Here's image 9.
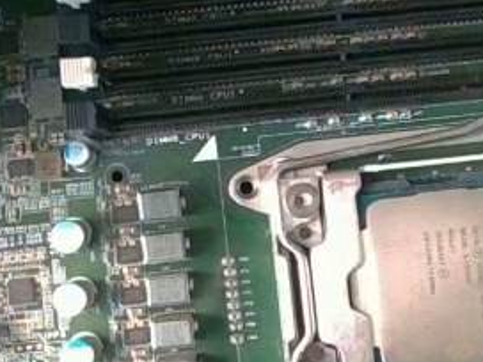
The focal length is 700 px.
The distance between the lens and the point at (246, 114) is eighteen centimetres.
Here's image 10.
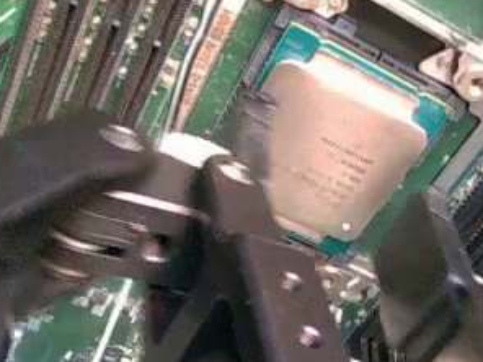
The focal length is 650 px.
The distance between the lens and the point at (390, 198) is seventeen centimetres.
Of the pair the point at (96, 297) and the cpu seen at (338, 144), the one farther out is the point at (96, 297).
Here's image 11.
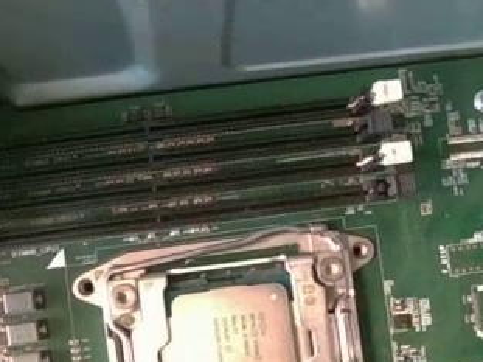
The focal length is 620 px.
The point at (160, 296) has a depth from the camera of twenty centimetres.
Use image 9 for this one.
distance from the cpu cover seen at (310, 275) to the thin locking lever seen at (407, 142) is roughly four centimetres
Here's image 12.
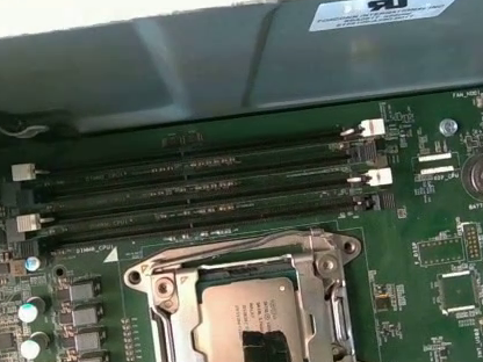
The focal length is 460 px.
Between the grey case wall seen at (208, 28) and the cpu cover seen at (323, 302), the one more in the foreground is the grey case wall.
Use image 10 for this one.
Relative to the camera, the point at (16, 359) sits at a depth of twenty-two centimetres.
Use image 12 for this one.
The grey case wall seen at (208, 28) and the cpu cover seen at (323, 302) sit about fourteen centimetres from each other.
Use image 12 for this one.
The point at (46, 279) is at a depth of twenty centimetres.
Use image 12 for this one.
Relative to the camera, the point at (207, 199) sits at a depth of twenty centimetres.
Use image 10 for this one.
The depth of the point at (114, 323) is twenty-one centimetres.
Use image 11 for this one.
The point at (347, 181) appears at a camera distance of twenty-one centimetres.
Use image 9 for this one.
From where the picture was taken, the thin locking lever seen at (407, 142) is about eighteen centimetres away.
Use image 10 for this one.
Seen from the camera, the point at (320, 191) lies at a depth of seventeen centimetres.
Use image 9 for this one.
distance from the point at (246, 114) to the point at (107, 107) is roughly three centimetres
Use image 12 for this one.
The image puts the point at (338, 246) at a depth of twenty centimetres.
